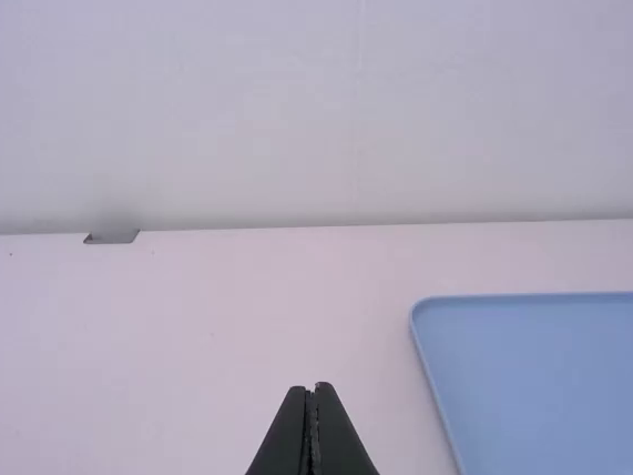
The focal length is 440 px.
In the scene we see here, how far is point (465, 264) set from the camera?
1.653ft

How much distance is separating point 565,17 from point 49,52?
1.917 feet

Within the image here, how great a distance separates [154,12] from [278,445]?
526mm

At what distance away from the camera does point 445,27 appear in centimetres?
49.4

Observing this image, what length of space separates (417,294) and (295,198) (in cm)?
22.1

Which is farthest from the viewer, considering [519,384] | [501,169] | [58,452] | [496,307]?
[501,169]

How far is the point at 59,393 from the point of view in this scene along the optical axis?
0.335 m

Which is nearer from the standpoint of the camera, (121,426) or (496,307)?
(121,426)

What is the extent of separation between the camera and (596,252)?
526mm

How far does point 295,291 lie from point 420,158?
0.249 metres

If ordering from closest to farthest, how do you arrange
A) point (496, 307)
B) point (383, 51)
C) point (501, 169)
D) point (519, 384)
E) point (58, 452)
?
point (58, 452) → point (519, 384) → point (496, 307) → point (383, 51) → point (501, 169)

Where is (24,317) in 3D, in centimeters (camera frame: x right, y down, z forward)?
(-28.7, 7.9, 41.7)

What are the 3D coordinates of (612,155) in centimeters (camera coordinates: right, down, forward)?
(38.9, -10.7, 57.7)

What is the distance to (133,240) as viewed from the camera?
555 mm

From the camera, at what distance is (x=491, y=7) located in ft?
1.593

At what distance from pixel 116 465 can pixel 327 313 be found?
0.218 m

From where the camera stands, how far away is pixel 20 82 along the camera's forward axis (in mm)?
503

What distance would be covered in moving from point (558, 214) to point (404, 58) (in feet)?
1.032

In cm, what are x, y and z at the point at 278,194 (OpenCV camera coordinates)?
(-5.1, -5.7, 58.4)

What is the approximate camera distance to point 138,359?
37.0cm

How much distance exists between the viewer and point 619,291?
0.442m

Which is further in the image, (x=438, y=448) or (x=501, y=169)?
(x=501, y=169)

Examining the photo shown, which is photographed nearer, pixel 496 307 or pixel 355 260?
pixel 496 307
